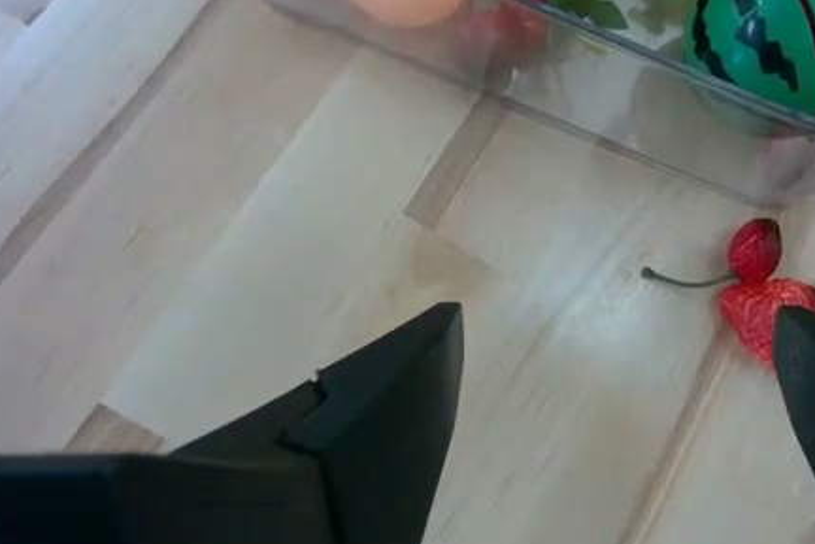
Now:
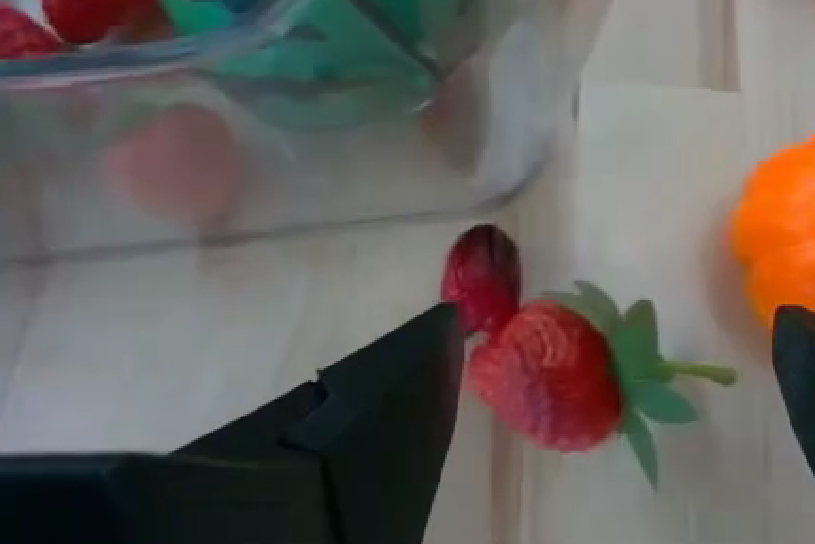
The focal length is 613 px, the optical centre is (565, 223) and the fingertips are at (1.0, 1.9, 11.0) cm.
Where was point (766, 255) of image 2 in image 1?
out of view
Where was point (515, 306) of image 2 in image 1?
[769, 275]
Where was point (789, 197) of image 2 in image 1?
out of view
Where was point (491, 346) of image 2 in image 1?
[741, 289]
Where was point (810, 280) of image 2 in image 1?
out of view
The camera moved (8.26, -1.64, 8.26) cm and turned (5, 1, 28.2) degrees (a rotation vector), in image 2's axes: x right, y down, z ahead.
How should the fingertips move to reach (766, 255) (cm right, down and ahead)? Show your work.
Same point in image 1: out of view, so can't triangulate
Estimated depth ≈ 12.9 cm
Right of the camera = (x − centre x) × depth ÷ focal length = (766 − 565) × 12.9 ÷ 613 = 4.2 cm
Down from the camera = (y − centre y) × depth ÷ focal length = (255 − 223) × 12.9 ÷ 613 = 0.7 cm
From the fingertips = (right, down, depth) − fingertips = (4.2, 0.7, 12.9) − (1.0, 1.9, 11.0) = (3.2, -1.2, 1.9) cm
Would the fingertips close on that exact spot? no
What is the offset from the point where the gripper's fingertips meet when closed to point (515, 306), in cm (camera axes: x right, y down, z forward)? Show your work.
Same point in image 1: (769, 275)
Lens distortion: small
Without the rotation = (769, 275) rotated by (-5, -1, -28.2) degrees = (772, 226)
Disparity in x = 772 − 515 = 257 px
Pixels from centre = 772 − 565 = 207 px
Depth = (focal length × move right − pixels from centre × move ahead) ÷ disparity = (613 × 8.26 − 207 × 8.26) ÷ 257 = (5063.38 − 1709.82) ÷ 257 = 3353.56 ÷ 257 = 13.0 cm
Right of the camera = (x − centre x) × depth ÷ focal length = (515 − 565) × 13.0 ÷ 613 = -1.1 cm
Down from the camera = (y − centre y) × depth ÷ focal length = (306 − 223) × 13.0 ÷ 613 = 1.8 cm
From the fingertips = (right, down, depth) − fingertips = (-1.1, 1.8, 13.0) − (1.0, 1.9, 11.0) = (-2.1, -0.1, 2.0) cm
Would the fingertips close on that exact spot? no
